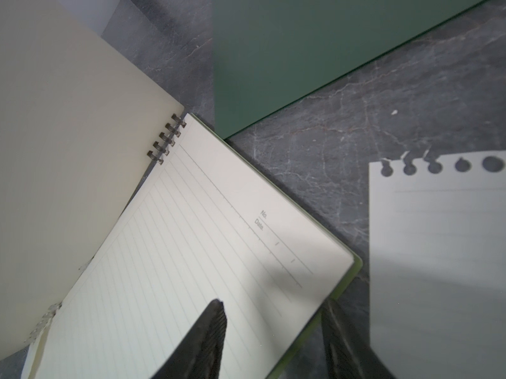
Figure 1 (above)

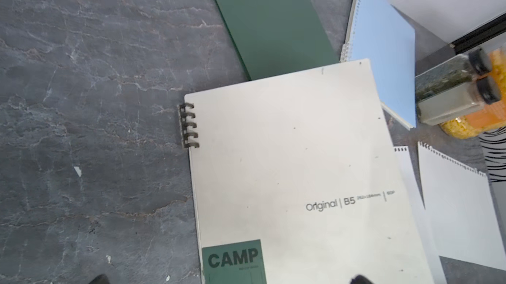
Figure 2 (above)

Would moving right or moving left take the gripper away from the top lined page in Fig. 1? Right
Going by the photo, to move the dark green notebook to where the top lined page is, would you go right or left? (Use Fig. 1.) Left
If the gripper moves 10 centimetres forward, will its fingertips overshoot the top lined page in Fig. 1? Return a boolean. True
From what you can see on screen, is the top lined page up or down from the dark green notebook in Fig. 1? Down
